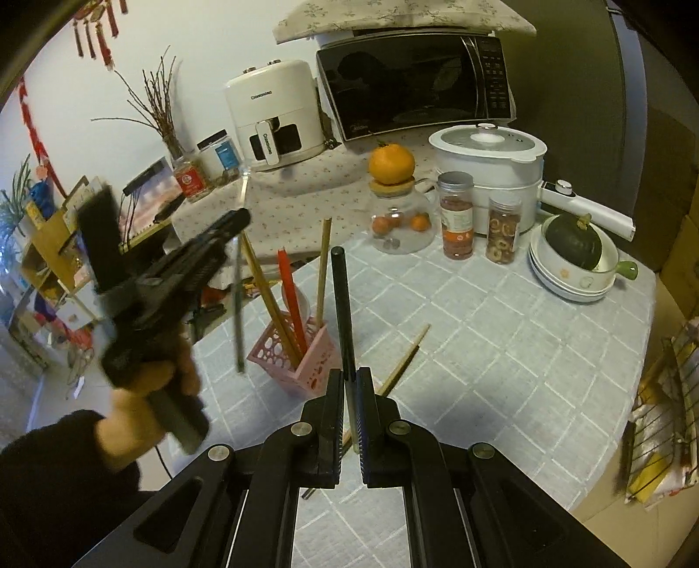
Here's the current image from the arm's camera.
Q: How far from the camera would you say the point at (298, 168) is?
A: 24.4 inches
Q: How far from the camera would you say the pink holder at (305, 367) is?
A: 10.8 inches
Q: How far from the camera would you say the black chopstick at (343, 306) is?
A: 4.8 inches
Q: How far from the camera would you say the red stick at (290, 297) is?
A: 11.1 inches
Q: How far from the camera would you say the air fryer at (273, 114) is?
A: 20.0 inches
